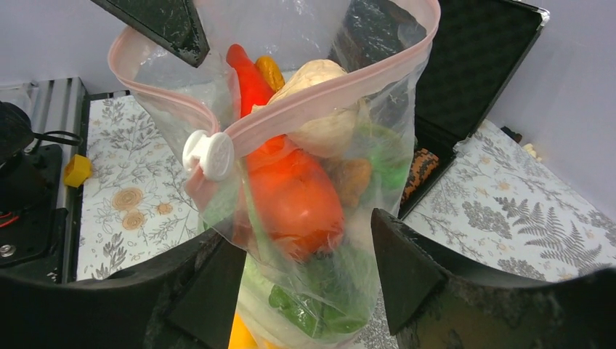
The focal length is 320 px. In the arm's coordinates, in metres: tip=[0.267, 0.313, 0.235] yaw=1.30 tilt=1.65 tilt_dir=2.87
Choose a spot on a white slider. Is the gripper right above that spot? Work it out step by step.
White slider: pixel (210, 154)
Where the gripper would land: (309, 216)
Gap right in the image ≈ -0.031 m
Gap up in the image ≈ -0.026 m (measured parallel to the ground, though from here the point appears above the landing spot)
Image right, in the arm's axes = (cos(yaw), sin(yaw)) = (cos(1.30), sin(1.30)) = (0.267, 0.964)
Image up, in the arm's axes = (-sin(yaw), cos(yaw)) = (-0.964, 0.267)
Move = gap right · image right + gap up · image up = -0.031 · (0.267, 0.964) + (-0.026) · (-0.964, 0.267) = (0.017, -0.037) m
New position = tip + move = (0.267, 0.313) + (0.017, -0.037) = (0.284, 0.276) m
Distance to move = √(0.017² + (-0.037)²) = 0.041 m
Lined up (within 0.02 m)? 0.041 ≥ 0.02, so no
